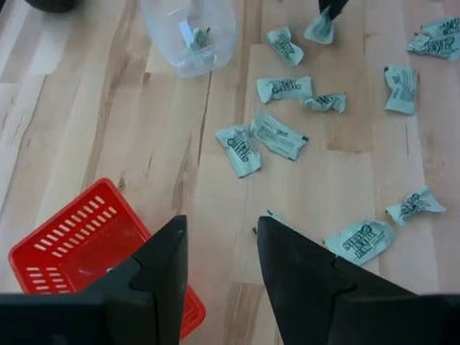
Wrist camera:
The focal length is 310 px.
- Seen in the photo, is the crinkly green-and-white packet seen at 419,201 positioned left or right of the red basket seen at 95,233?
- Right.
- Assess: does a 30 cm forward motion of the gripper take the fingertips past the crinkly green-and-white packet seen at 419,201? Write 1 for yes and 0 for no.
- 1
